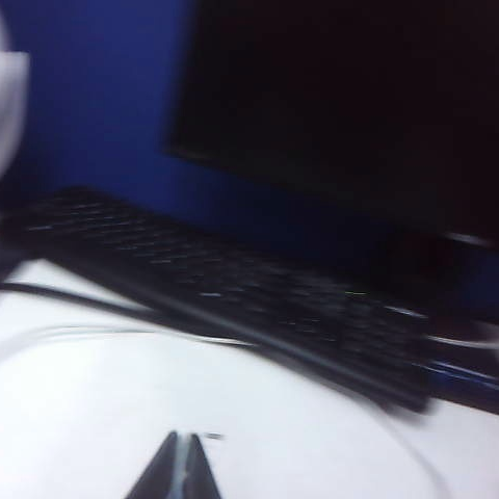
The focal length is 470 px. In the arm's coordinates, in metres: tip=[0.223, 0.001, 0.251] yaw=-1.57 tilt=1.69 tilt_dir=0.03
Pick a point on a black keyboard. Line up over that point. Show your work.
Black keyboard: pixel (231, 286)
Where the gripper would land: below the picture
Gap right in the picture ≈ 0.045 m
Gap up in the picture ≈ 0.345 m
Picture right, in the arm's axes = (cos(yaw), sin(yaw)) = (cos(-1.57), sin(-1.57)) = (0.001, -1.000)
Picture up, in the arm's axes = (-sin(yaw), cos(yaw)) = (1.000, 0.001)
Move = gap right × picture right + gap up × picture up = 0.045 × (0.001, -1.000) + 0.345 × (1.000, 0.001) = (0.345, -0.045) m
New position = tip + move = (0.223, 0.001) + (0.345, -0.045) = (0.568, -0.044) m
Length of the move = √(0.345² + (-0.045)²) = 0.348 m
Already lined up (within 0.02 m)? 0.348 ≥ 0.02, so no
